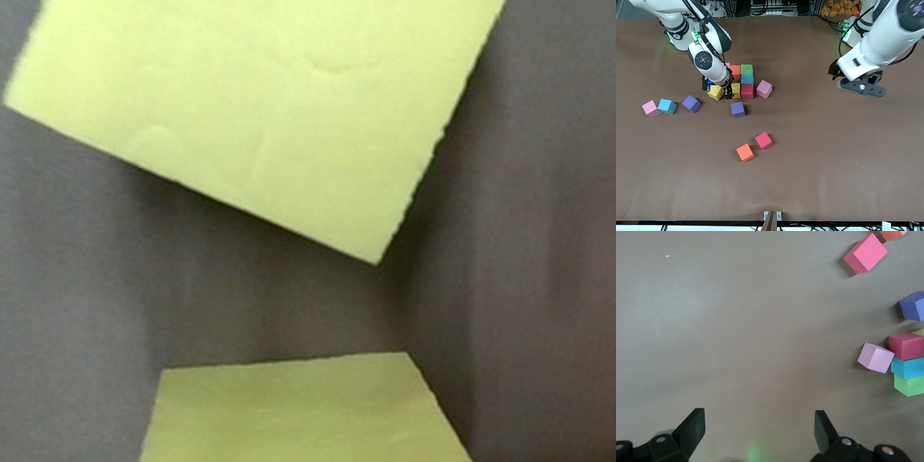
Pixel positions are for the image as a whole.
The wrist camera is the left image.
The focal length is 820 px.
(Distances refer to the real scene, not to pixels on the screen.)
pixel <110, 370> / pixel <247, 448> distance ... 5.5 cm
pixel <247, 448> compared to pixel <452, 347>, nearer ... Pixel <247, 448>
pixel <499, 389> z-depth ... 20.2 cm
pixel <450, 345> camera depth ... 19.9 cm
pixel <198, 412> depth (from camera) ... 17.0 cm
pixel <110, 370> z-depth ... 19.4 cm
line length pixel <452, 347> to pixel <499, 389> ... 1.7 cm
